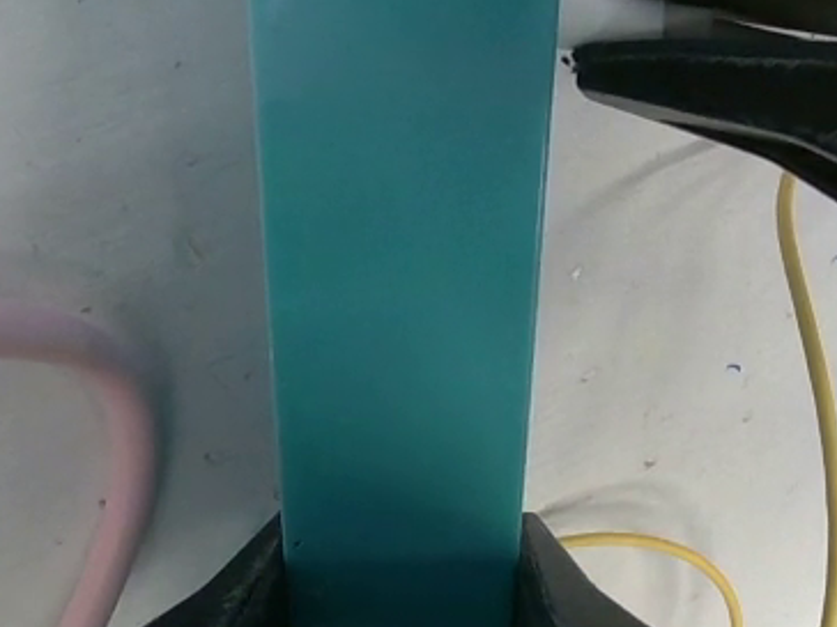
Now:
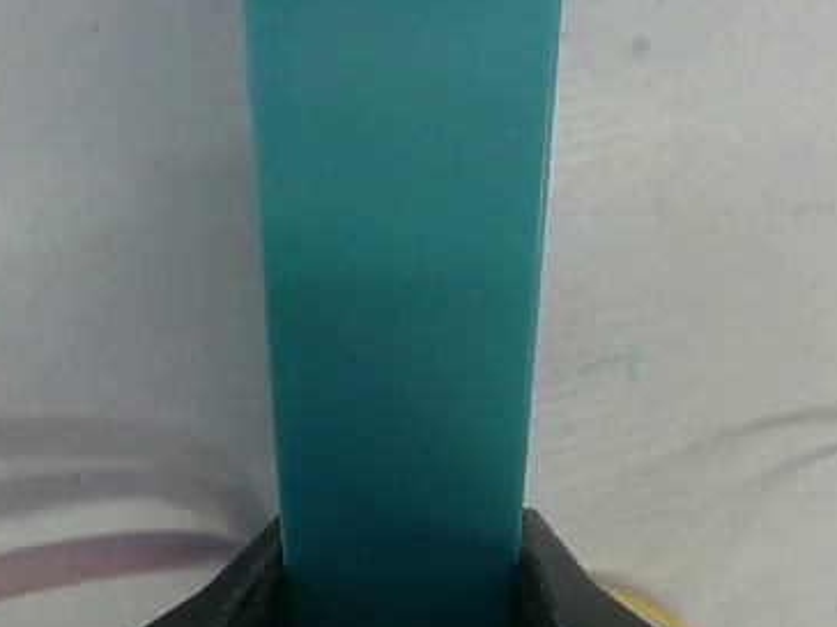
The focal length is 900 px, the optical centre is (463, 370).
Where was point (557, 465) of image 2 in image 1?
hidden
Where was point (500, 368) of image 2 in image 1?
moved
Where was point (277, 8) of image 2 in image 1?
moved
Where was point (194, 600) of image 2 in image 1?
on the gripper
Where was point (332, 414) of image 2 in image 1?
moved
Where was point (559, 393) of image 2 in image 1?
hidden
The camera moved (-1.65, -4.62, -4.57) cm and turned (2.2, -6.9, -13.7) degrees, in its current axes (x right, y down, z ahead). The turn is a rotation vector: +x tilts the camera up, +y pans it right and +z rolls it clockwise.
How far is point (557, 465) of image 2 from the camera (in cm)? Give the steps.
Match in image 1: hidden, so can't triangulate
Depth by eye ≈ 19.3 cm
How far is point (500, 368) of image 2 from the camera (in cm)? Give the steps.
Match in image 1: it moved, so can't triangulate
Depth by eye ≈ 10.5 cm
